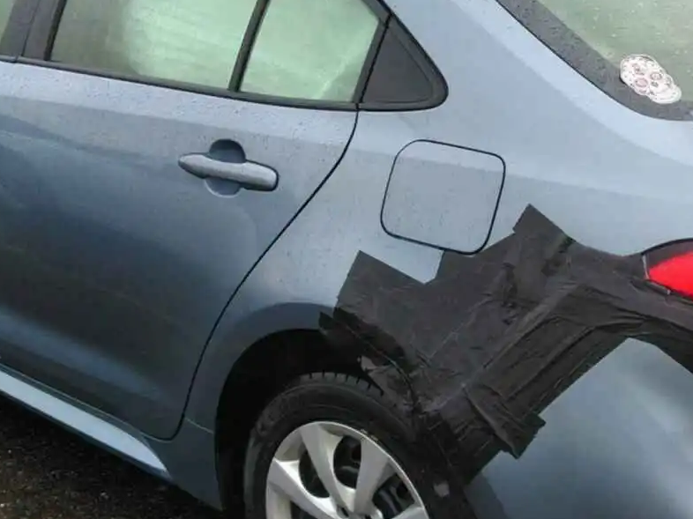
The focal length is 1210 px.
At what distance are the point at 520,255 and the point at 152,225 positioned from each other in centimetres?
95

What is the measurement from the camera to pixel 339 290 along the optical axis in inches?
90.4

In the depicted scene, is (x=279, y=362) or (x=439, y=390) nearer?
(x=439, y=390)

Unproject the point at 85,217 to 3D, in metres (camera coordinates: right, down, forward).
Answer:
(-0.59, -0.09, 2.84)

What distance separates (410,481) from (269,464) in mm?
422

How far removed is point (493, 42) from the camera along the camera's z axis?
223 cm

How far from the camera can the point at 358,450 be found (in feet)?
7.97

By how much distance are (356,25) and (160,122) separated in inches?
20.5

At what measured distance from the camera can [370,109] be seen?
2.36 metres

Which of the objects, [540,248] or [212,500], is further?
[212,500]

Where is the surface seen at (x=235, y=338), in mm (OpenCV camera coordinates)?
(-224, 164, 2534)

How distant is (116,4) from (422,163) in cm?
108

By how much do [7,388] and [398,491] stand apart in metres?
1.33

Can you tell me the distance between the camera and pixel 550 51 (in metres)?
2.20

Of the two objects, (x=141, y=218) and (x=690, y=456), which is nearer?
(x=690, y=456)

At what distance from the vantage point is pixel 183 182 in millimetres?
2608

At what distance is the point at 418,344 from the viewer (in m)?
2.18

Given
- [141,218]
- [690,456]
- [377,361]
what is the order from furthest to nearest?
[141,218]
[377,361]
[690,456]

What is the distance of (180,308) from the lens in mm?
2655

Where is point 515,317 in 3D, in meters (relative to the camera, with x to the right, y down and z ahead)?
(0.29, 0.10, 2.05)

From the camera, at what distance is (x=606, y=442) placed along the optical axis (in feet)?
6.38

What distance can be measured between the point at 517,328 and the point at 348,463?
0.59 metres

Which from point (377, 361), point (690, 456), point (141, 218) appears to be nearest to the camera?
point (690, 456)
